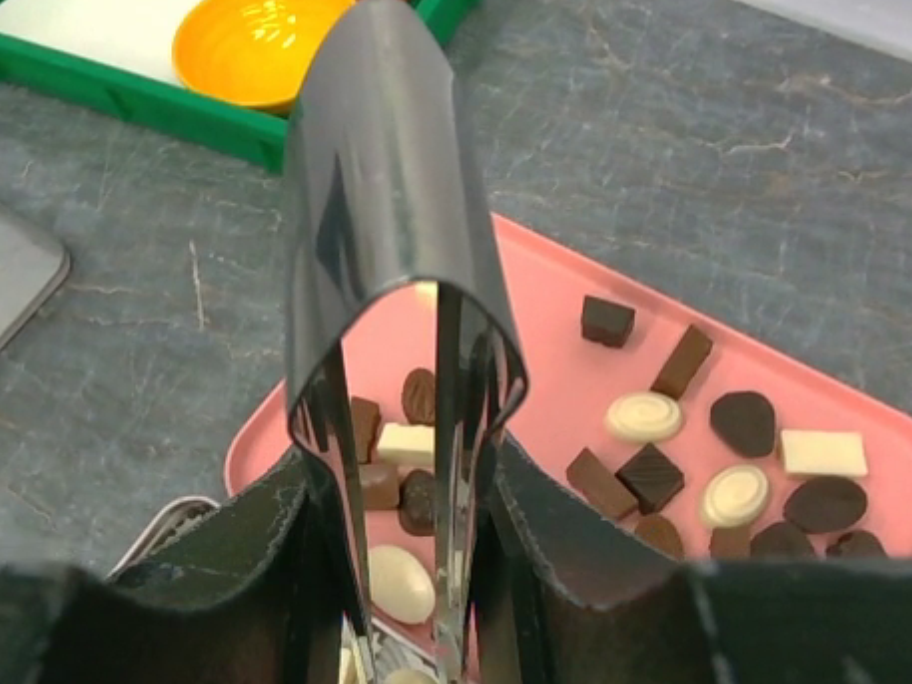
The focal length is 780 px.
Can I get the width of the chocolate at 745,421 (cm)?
3.0

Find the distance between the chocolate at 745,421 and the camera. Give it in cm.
37.7

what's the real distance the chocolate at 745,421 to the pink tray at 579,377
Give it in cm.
8.4

